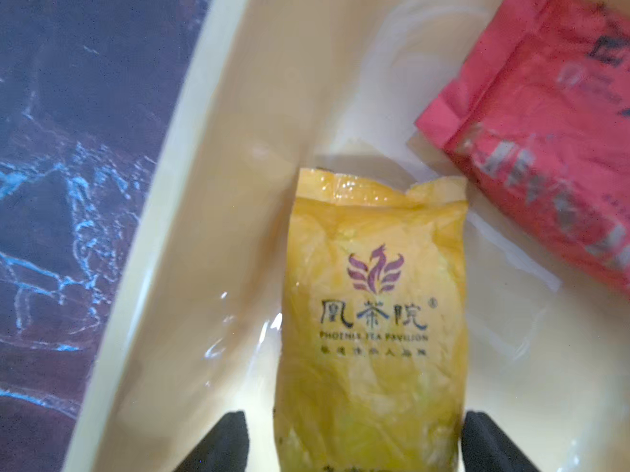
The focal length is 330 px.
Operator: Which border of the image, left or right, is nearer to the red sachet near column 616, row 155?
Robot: right
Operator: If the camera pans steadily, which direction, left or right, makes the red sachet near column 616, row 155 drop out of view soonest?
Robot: left
